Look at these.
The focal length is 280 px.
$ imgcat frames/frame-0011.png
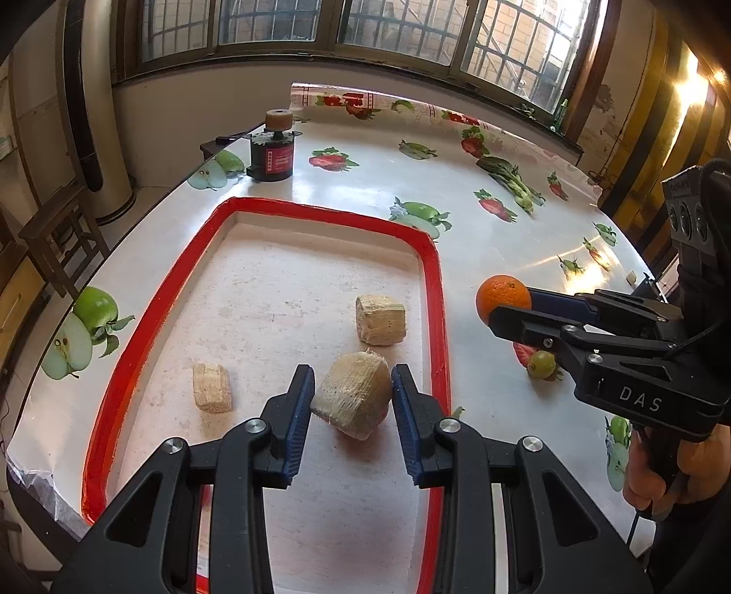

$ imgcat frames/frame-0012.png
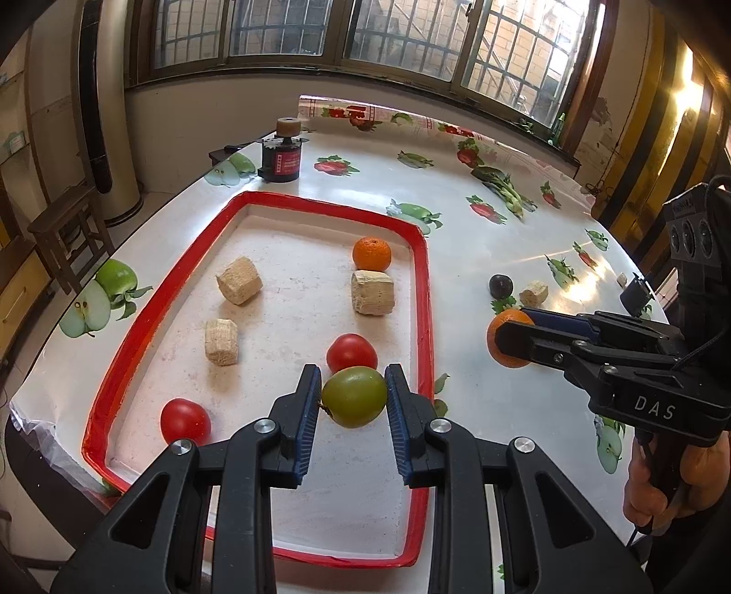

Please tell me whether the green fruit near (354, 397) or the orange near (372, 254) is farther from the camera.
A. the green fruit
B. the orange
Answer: B
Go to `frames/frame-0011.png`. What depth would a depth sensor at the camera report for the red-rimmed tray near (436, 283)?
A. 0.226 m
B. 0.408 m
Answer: A
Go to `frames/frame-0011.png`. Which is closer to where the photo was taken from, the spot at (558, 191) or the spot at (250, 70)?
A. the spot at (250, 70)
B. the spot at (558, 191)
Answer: B
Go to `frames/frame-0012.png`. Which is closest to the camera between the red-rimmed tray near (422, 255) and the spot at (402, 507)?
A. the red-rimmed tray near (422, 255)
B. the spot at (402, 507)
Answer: B
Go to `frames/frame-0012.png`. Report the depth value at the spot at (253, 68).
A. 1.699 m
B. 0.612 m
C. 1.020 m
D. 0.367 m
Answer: C
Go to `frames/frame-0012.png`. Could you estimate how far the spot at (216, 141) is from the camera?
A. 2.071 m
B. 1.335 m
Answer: B
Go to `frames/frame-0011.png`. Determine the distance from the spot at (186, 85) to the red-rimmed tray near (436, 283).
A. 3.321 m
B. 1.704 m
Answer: B
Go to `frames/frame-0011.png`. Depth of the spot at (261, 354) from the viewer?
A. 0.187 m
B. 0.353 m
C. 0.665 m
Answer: A
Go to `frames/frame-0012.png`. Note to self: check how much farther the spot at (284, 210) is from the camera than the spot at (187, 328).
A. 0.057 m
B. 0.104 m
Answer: B
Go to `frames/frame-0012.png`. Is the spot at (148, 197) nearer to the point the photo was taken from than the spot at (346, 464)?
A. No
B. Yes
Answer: A
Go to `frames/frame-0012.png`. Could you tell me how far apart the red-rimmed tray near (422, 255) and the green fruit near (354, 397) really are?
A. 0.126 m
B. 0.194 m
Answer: B
